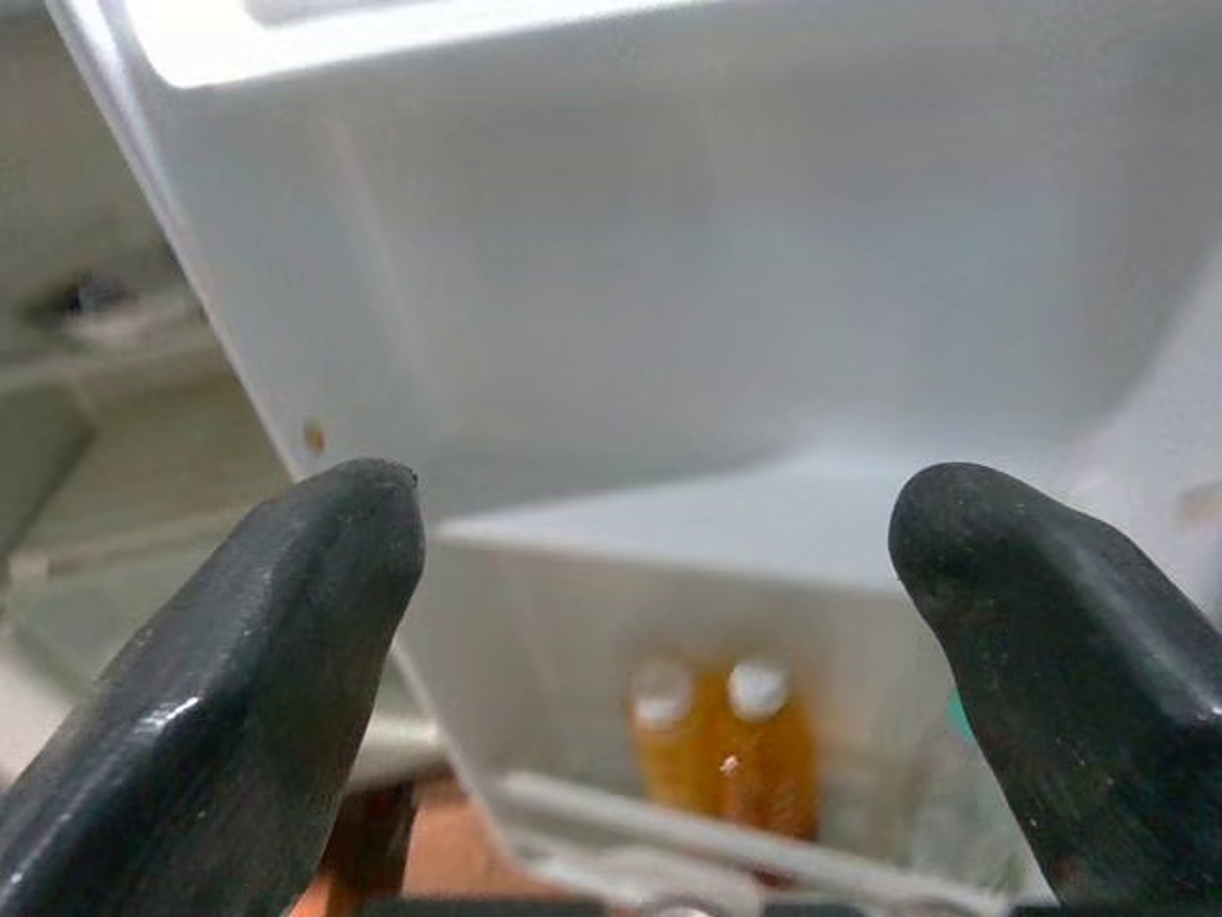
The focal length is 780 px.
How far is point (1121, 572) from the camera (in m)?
0.069
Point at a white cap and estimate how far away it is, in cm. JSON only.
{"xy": [757, 679], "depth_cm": 46.5}
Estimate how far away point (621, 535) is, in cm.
36.8
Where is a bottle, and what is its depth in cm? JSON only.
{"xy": [770, 782], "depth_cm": 49.3}
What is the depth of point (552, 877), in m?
0.588
